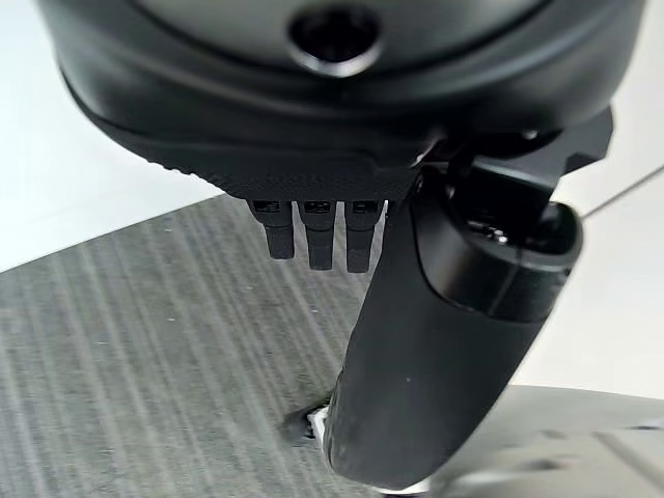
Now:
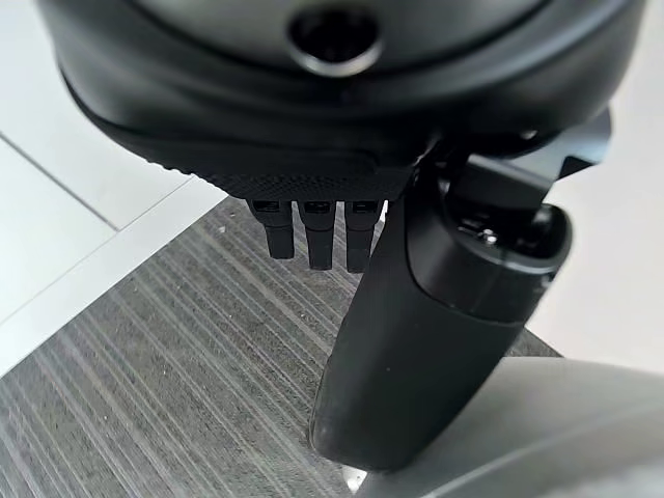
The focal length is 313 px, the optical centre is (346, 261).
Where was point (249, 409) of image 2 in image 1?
[239, 380]
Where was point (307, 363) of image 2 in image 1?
[305, 357]
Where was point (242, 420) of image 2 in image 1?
[229, 388]
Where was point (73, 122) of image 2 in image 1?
hidden
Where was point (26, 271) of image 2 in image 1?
[76, 180]
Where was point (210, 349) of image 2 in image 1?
[220, 311]
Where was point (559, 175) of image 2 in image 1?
on the gripper
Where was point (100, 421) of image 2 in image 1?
[95, 343]
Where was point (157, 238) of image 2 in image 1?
[202, 187]
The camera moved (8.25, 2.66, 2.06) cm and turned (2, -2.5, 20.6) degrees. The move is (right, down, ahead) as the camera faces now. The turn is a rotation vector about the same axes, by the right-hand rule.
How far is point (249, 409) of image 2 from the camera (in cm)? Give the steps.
In image 1: (239, 380)
Lens distortion: small
Corrected for the turn = (239, 380) rotated by (-2, 2.5, -20.6) degrees = (303, 419)
Disparity in x = 303 - 249 = 54 px
Pixels from centre = 303 - 346 = -43 px
Depth = (focal length * move right - pixels from centre * move ahead) / disparity = (313 * 8.25 - (-43) * 2.06) / 54 = (2582.25 - (-88.58)) / 54 = 2670.83 / 54 = 49.5 cm
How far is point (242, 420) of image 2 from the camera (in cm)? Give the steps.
In image 1: (229, 388)
Lens distortion: small
Corrected for the turn = (229, 388) rotated by (-2, 2.5, -20.6) degrees = (296, 430)
Disparity in x = 296 - 242 = 54 px
Pixels from centre = 296 - 346 = -50 px
Depth = (focal length * move right - pixels from centre * move ahead) / disparity = (313 * 8.25 - (-50) * 2.06) / 54 = (2582.25 - (-103)) / 54 = 2685.25 / 54 = 49.7 cm
